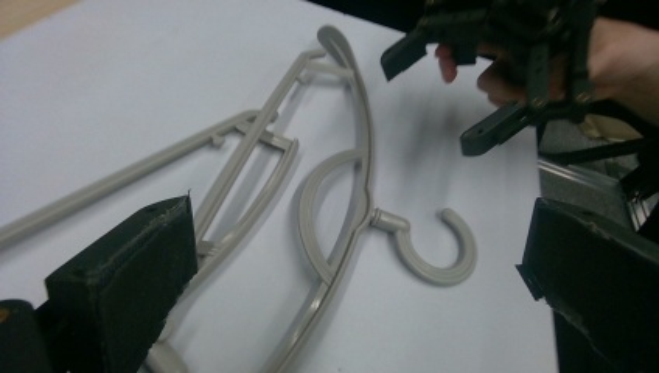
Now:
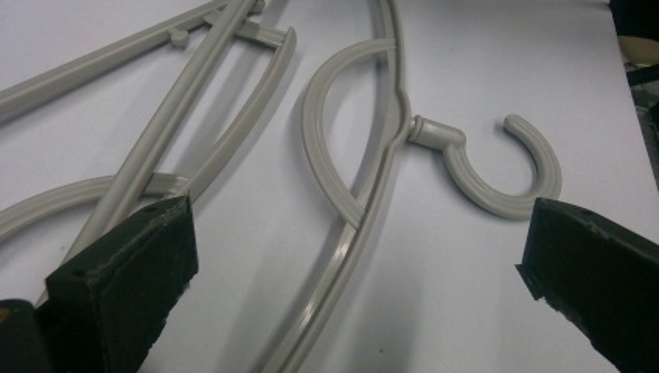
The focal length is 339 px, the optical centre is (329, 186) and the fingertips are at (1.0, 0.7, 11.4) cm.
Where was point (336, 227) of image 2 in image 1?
[315, 286]
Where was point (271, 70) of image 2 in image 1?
[282, 166]
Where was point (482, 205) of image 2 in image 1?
[419, 275]
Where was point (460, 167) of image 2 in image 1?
[405, 246]
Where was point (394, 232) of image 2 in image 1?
[354, 292]
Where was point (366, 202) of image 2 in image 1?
[336, 268]
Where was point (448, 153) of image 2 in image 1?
[397, 236]
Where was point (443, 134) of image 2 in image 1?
[394, 222]
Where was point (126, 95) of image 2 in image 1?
[179, 182]
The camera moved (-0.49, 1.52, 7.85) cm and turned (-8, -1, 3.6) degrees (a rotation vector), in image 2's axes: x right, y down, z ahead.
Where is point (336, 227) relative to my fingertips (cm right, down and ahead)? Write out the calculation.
In image 1: (315, 286)
Lens distortion: small
Without the rotation = (315, 286) rotated by (8, 1, -3.6) degrees = (326, 237)
Disparity in x = 326 − 336 = -10 px
Pixels from centre = 326 − 329 = -3 px
Depth = (focal length × move right − pixels from centre × move ahead) / disparity = (339 × (-0.49) − (-3) × 7.85) / (-10) = (-166.11 − (-23.55)) / (-10) = -142.56 / (-10) = 14.3 cm
Right of the camera = (x − centre x) × depth / focal length = (336 − 329) × 14.3 / 339 = 0.3 cm
Down from the camera = (y − centre y) × depth / focal length = (227 − 186) × 14.3 / 339 = 1.7 cm
Offset = (right, down, depth) − fingertips = (0.3, 1.7, 14.3) − (1.0, 0.7, 11.4) = (-0.7, 1.0, 2.9) cm
Between the fingers? no
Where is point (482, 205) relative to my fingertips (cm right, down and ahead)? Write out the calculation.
In image 1: (419, 275)
Lens distortion: small
Without the rotation = (419, 275) rotated by (8, 1, -3.6) degrees = (427, 220)
Disparity in x = 427 − 482 = -55 px
Pixels from centre = 427 − 329 = 98 px
Depth = (focal length × move right − pixels from centre × move ahead) / disparity = (339 × (-0.49) − 98 × 7.85) / (-55) = (-166.11 − 769.3) / (-55) = -935.41 / (-55) = 17.0 cm
Right of the camera = (x − centre x) × depth / focal length = (482 − 329) × 17.0 / 339 = 7.7 cm
Down from the camera = (y − centre y) × depth / focal length = (205 − 186) × 17.0 / 339 = 1.0 cm
Offset = (right, down, depth) − fingertips = (7.7, 1.0, 17.0) − (1.0, 0.7, 11.4) = (6.7, 0.3, 5.6) cm
Between the fingers? no
